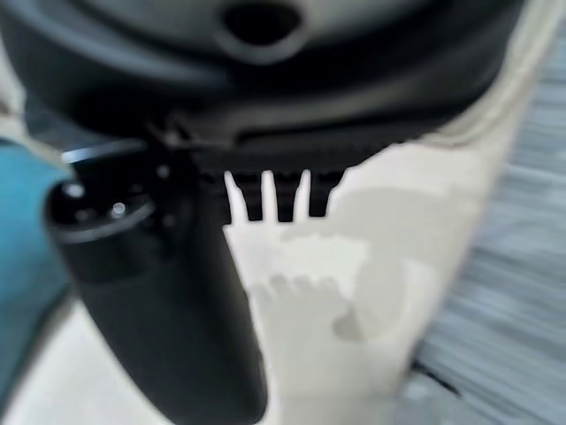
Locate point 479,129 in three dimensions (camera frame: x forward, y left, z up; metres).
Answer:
(0.303, -0.224, 0.104)

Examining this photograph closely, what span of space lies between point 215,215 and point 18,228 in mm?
359

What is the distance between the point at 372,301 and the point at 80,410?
13.74 inches

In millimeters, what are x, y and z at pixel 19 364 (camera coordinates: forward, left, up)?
(311, 312, -169)

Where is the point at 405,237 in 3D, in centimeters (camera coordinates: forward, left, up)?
(28.2, -13.0, -1.7)

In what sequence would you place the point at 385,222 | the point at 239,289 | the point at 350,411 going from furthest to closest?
the point at 385,222 > the point at 350,411 > the point at 239,289

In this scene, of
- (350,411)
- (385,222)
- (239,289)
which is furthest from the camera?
(385,222)

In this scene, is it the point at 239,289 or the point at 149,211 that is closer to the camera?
the point at 149,211

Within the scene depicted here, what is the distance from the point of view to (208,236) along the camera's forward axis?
0.247 feet

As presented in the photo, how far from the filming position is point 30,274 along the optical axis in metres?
0.30

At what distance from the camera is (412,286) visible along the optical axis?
0.26 meters

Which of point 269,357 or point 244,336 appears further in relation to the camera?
point 269,357

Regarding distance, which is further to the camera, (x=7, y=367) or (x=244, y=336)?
(x=7, y=367)

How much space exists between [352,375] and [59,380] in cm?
35.2

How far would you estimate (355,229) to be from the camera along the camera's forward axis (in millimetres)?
291

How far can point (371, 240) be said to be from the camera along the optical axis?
0.930 ft

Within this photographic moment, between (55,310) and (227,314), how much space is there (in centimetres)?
37.1

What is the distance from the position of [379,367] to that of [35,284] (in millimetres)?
384

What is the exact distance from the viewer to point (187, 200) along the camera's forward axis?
0.07 m

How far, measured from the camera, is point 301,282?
0.28 meters

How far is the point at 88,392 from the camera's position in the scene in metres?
0.31

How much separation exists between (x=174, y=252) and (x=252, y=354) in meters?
0.06

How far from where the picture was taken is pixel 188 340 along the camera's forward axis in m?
0.08
